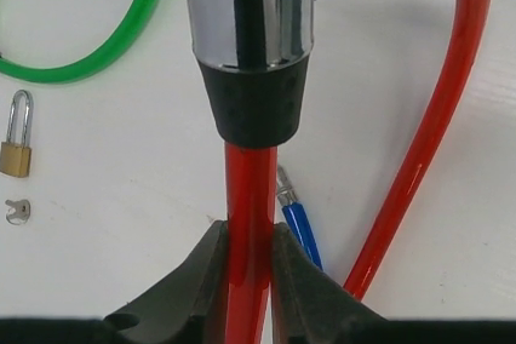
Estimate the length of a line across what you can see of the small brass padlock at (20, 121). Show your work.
Physical size ≈ 7.2 cm
Edges: (12, 175), (25, 91)
Size in the image = √((25 - 12)² + (175 - 91)²) = 85 px
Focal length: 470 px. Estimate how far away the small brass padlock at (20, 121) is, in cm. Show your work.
Distance = focal length · physical size / size in the image = 470 · 7.2 / 85 = 39.8 cm
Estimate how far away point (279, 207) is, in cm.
28.6
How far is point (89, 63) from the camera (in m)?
0.350
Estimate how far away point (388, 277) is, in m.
0.260
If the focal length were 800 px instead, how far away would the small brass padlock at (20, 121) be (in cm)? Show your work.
Distance = focal length · physical size / size in the image = 800 · 7.2 / 85 = 67.8 cm
